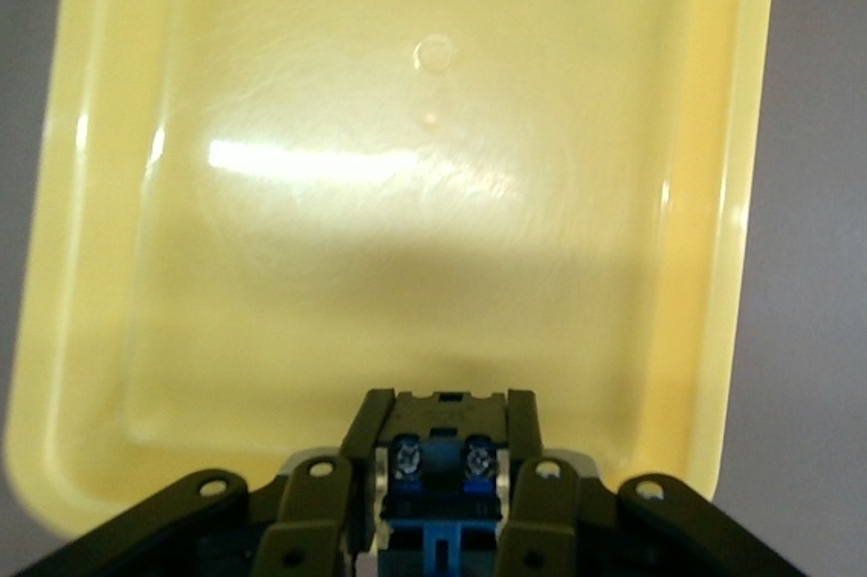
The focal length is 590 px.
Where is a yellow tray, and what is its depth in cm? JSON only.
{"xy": [402, 112], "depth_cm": 24.9}
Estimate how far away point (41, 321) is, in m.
0.21
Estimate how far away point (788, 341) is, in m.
0.27
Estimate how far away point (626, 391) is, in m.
0.26
